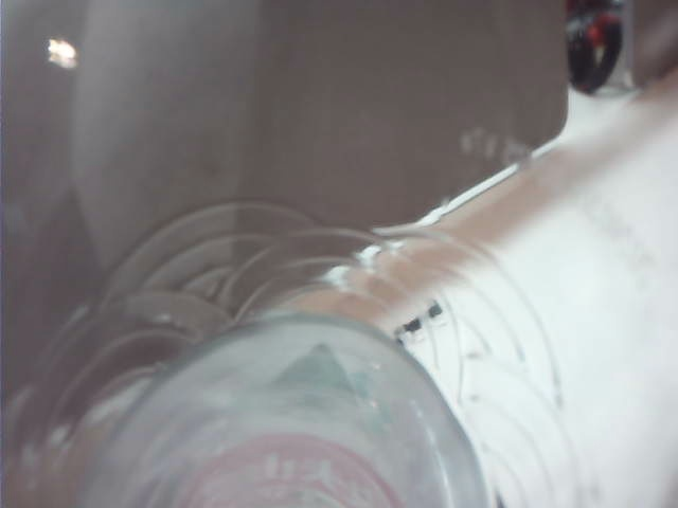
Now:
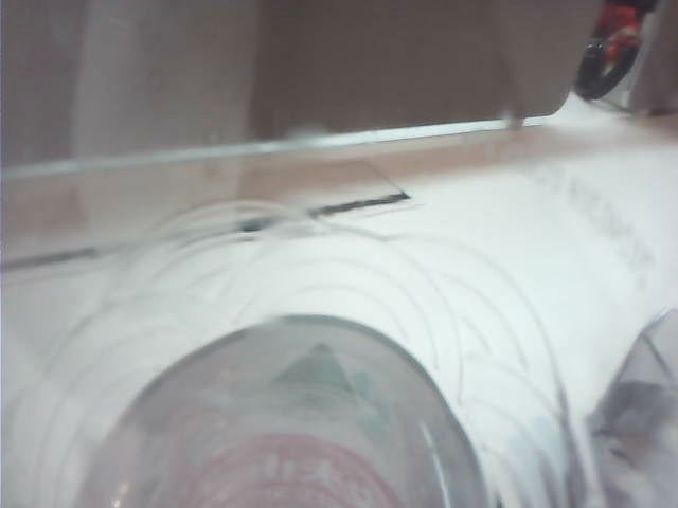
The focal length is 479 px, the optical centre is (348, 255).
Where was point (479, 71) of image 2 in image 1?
[463, 137]
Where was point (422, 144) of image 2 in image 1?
[434, 227]
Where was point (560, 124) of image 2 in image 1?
[571, 141]
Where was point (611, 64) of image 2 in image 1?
[600, 46]
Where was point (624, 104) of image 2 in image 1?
[629, 84]
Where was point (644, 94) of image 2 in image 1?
[647, 64]
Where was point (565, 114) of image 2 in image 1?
[573, 125]
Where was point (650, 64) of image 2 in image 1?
[640, 33]
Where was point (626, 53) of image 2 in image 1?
[611, 31]
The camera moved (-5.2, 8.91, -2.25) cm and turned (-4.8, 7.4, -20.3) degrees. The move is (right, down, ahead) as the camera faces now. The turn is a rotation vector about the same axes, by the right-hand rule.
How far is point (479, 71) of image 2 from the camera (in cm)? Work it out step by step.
Same point in image 1: (463, 137)
Lens distortion: small
Without the rotation = (463, 137) rotated by (4.8, -7.4, 20.3) degrees = (442, 135)
Shift in y = 135 - 71 = 64 px
Pixels from centre = 135 - 255 = -120 px
Depth = (focal length · move down - pixels from centre · move ahead) / shift = (479 · 8.91 - (-120) · (-2.25)) / 64 = (4267.89 - 270) / 64 = 3997.89 / 64 = 62.5 cm
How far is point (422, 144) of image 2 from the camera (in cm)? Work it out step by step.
Same point in image 1: (434, 227)
Lens distortion: small
Without the rotation = (434, 227) rotated by (4.8, -7.4, 20.3) degrees = (384, 209)
Shift in y = 209 - 144 = 65 px
Pixels from centre = 209 - 255 = -46 px
Depth = (focal length · move down - pixels from centre · move ahead) / shift = (479 · 8.91 - (-46) · (-2.25)) / 65 = (4267.89 - 103.5) / 65 = 4164.39 / 65 = 64.1 cm
